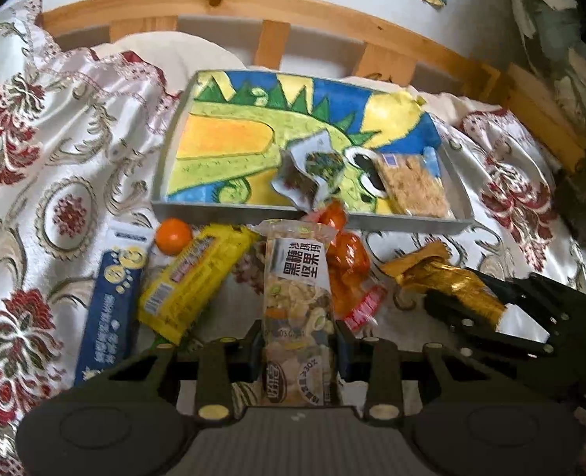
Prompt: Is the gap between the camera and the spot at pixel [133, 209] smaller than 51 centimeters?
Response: Yes.

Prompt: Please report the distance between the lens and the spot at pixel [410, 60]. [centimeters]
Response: 45.9 centimeters.

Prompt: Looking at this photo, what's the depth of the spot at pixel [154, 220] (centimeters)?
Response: 25.9 centimeters.

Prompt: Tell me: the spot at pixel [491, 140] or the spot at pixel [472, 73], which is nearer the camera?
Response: The spot at pixel [491, 140].

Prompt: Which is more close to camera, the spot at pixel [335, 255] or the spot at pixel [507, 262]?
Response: The spot at pixel [335, 255].

